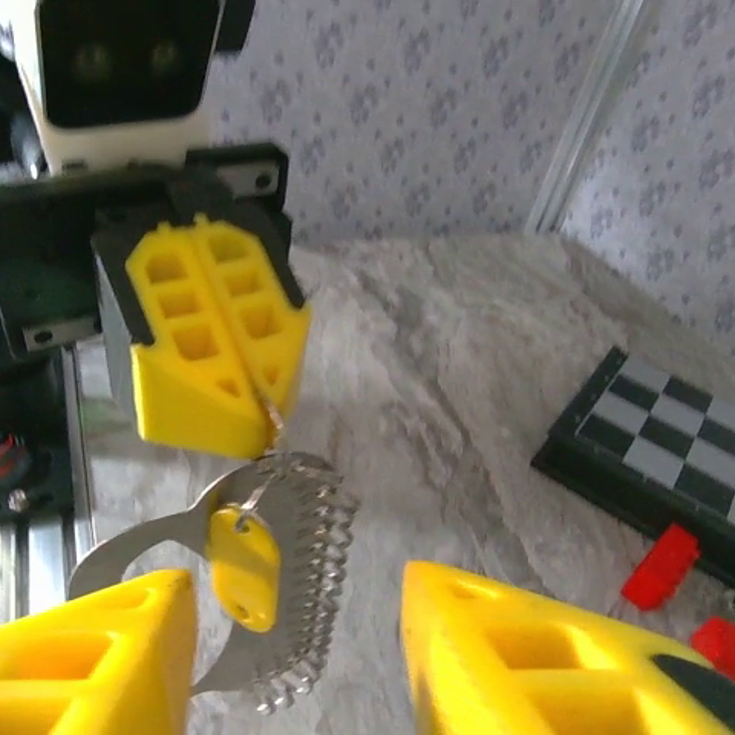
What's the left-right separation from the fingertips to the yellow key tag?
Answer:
1.3cm left
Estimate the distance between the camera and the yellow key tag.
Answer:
15.5cm
